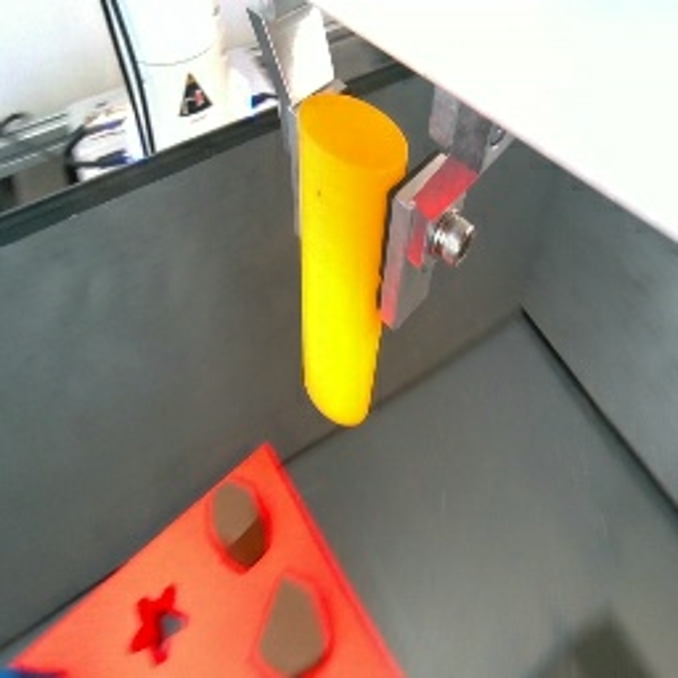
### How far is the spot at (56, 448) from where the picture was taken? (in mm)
313 mm.

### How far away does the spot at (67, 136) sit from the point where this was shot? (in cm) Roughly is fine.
63 cm.

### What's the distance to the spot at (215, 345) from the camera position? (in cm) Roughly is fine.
35 cm.

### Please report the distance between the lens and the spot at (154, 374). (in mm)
331 mm.

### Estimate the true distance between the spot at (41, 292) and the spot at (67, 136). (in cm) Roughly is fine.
44 cm.

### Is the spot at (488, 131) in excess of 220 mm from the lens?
Nope.

